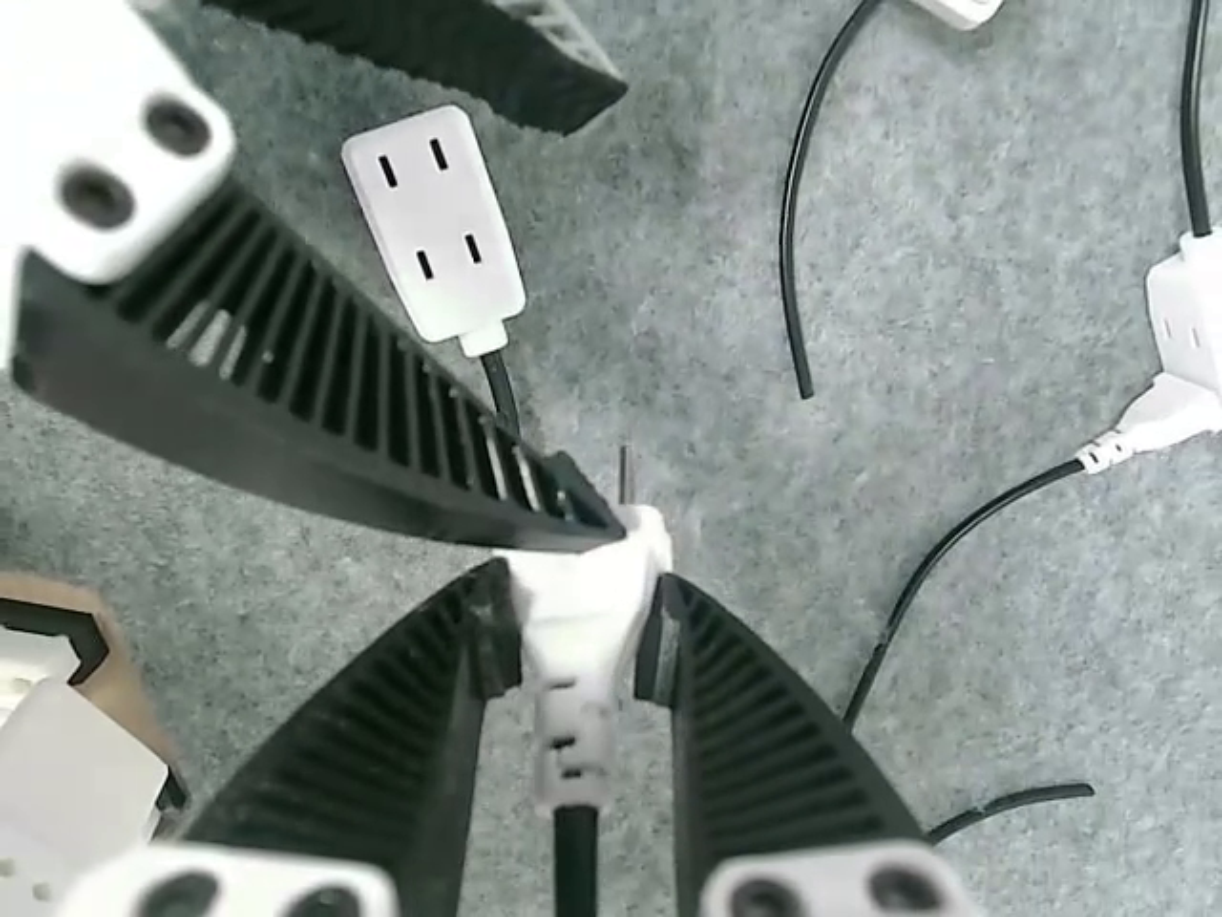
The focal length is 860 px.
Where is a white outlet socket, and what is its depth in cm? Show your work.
Location: (434, 230)
Edge pixels: (400, 122), (480, 355)
Size in the image = sqrt((480 - 400)^2 + (355 - 122)^2) = 246 px
Real size ≈ 5.6 cm
Distance from the camera = focal length * real size / size in the image = 860 * 5.6 / 246 = 19.6 cm
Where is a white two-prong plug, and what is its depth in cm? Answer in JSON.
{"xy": [585, 640], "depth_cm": 11.7}
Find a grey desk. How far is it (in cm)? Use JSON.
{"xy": [995, 383], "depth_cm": 26.2}
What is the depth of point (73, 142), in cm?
6.8
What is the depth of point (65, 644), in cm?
23.1
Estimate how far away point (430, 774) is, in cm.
9.0
